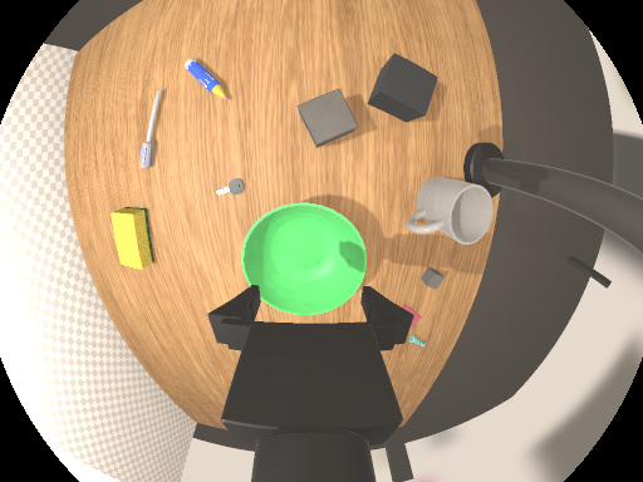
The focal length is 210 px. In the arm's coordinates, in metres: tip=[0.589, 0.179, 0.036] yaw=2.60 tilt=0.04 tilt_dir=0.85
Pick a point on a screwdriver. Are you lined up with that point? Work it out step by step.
Screwdriver: pixel (148, 146)
Going straight down, the gripper lands at: (311, 236)
Error right in the image ≈ -0.244 m
Error up in the image ≈ 0.142 m
Image right, in the arm's axes = (cos(yaw), sin(yaw)) = (cos(2.60), sin(2.60)) = (-0.857, 0.516)
Image up, in the arm's axes = (-sin(yaw), cos(yaw)) = (-0.516, -0.857)
Move = error right × image right + error up × image up = -0.244 × (-0.857, 0.516) + 0.142 × (-0.516, -0.857) = (0.136, -0.248) m
New position = tip + move = (0.589, 0.179) + (0.136, -0.248) = (0.725, -0.069) m
Length of the move = √(0.136² + (-0.248)²) = 0.283 m
Lined up (within 0.02 m)? 0.283 ≥ 0.02, so no
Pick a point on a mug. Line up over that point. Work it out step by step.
Mug: pixel (465, 211)
Going straight down, the gripper lands at: (311, 236)
Error right in the image ≈ 0.217 m
Error up in the image ≈ 0.053 m
Image right, in the arm's axes = (cos(yaw), sin(yaw)) = (cos(2.60), sin(2.60)) = (-0.857, 0.516)
Image up, in the arm's axes = (-sin(yaw), cos(yaw)) = (-0.516, -0.857)
Move = error right × image right + error up × image up = 0.217 × (-0.857, 0.516) + 0.053 × (-0.516, -0.857) = (-0.213, 0.067) m
New position = tip + move = (0.589, 0.179) + (-0.213, 0.067) = (0.376, 0.246) m
Length of the move = √((-0.213)² + 0.067²) = 0.223 m
Already lined up (within 0.02 m)? 0.223 ≥ 0.02, so no
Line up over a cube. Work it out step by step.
Cube: pixel (327, 117)
Going straight down, the gripper lands at: (311, 236)
Error right in the image ≈ 0.013 m
Error up in the image ≈ 0.149 m
Image right, in the arm's axes = (cos(yaw), sin(yaw)) = (cos(2.60), sin(2.60)) = (-0.857, 0.516)
Image up, in the arm's axes = (-sin(yaw), cos(yaw)) = (-0.516, -0.857)
Move = error right × image right + error up × image up = 0.013 × (-0.857, 0.516) + 0.149 × (-0.516, -0.857) = (-0.088, -0.121) m
New position = tip + move = (0.589, 0.179) + (-0.088, -0.121) = (0.501, 0.058) m
Length of the move = √((-0.088)² + (-0.121)²) = 0.150 m
Already lined up (within 0.02 m)? 0.150 ≥ 0.02, so no
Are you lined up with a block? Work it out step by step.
Block: pixel (432, 278)
Going straight down, the gripper lands at: (311, 236)
Error right in the image ≈ 0.188 m
Error up in the image ≈ -0.057 m
Image right, in the arm's axes = (cos(yaw), sin(yaw)) = (cos(2.60), sin(2.60)) = (-0.857, 0.516)
Image up, in the arm's axes = (-sin(yaw), cos(yaw)) = (-0.516, -0.857)
Move = error right × image right + error up × image up = 0.188 × (-0.857, 0.516) + (-0.057) × (-0.516, -0.857) = (-0.132, 0.146) m
New position = tip + move = (0.589, 0.179) + (-0.132, 0.146) = (0.457, 0.325) m
Length of the move = √((-0.132)² + 0.146²) = 0.197 m
Lined up (within 0.02 m)? 0.197 ≥ 0.02, so no
